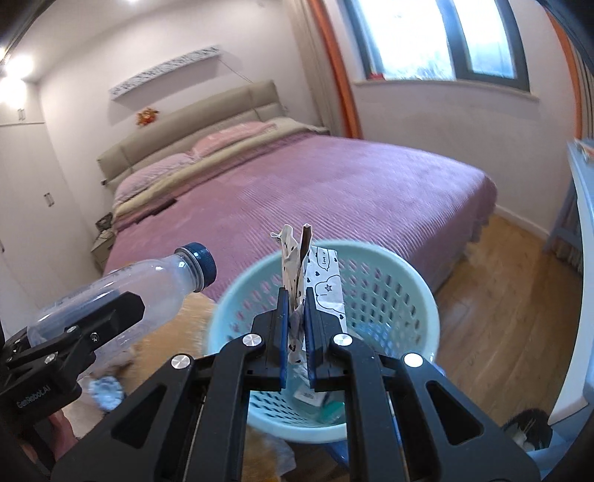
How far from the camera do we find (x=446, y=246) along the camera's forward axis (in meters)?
0.656

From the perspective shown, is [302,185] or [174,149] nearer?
[302,185]

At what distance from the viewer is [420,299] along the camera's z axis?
222mm

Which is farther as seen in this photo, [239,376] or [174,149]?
[174,149]

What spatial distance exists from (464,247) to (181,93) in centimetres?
250.7

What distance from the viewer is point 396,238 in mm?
556

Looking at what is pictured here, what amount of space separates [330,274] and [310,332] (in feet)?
0.231

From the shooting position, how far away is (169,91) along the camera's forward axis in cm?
159.5

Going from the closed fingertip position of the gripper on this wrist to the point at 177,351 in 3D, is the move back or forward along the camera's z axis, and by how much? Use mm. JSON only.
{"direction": "forward", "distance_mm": 82}

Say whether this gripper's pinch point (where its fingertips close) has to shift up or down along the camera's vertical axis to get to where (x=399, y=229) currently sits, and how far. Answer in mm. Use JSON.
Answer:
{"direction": "up", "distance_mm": 67}

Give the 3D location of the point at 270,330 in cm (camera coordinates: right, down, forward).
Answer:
(-1.1, 3.6, 8.7)

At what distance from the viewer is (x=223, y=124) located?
6.080 ft

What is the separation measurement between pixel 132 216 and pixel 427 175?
169.1 centimetres

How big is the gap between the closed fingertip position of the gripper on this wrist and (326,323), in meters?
0.036

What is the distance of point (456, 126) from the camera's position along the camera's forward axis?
1.157m

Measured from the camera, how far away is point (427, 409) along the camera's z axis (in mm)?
43

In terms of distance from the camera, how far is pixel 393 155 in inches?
39.43

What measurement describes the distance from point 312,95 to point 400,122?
3.924 feet

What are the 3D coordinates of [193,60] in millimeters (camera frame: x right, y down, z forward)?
(-983, -1721, 1497)

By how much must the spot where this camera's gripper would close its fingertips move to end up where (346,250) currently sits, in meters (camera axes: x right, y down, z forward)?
(0.069, -0.024, 0.188)

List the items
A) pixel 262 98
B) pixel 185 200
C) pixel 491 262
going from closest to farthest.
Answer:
1. pixel 491 262
2. pixel 185 200
3. pixel 262 98

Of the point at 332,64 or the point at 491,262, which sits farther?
the point at 332,64

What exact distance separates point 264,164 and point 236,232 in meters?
0.723

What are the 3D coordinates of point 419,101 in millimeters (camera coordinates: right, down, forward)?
(926, -1057, 1312)

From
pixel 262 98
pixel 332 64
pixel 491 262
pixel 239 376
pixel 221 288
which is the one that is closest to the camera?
pixel 239 376

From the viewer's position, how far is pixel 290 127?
1.654 m

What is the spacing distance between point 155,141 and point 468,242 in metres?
2.352
